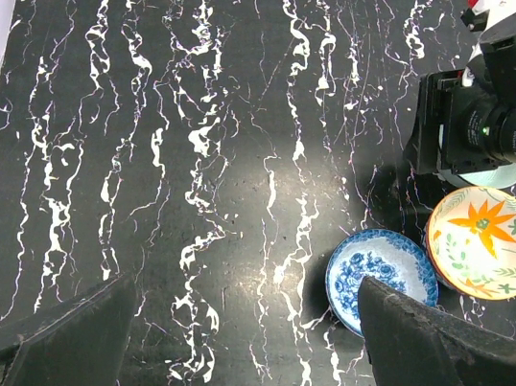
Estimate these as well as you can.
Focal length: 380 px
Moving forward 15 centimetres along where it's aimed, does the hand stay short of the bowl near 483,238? Yes.
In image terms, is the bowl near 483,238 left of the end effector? No.
